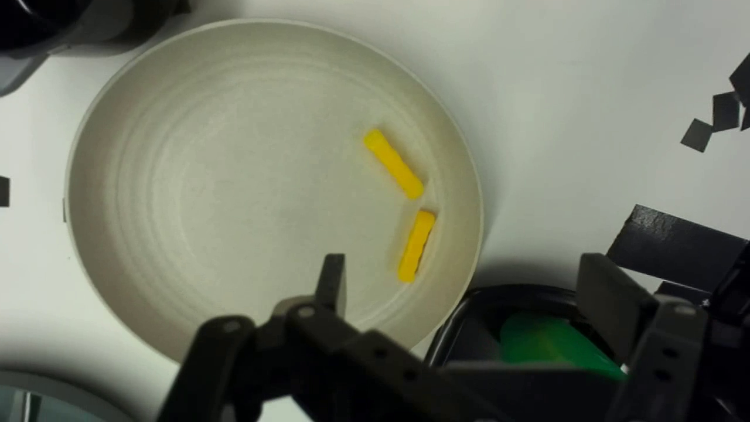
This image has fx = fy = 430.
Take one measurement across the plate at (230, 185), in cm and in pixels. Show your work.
Physical span ≈ 23.8 cm
Opposite edges: (66, 199), (475, 175)
Apparent span = √((475 - 66)² + (199 - 175)²) = 410 px
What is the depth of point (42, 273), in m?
0.30
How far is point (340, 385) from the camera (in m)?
0.10
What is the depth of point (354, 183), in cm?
28.4
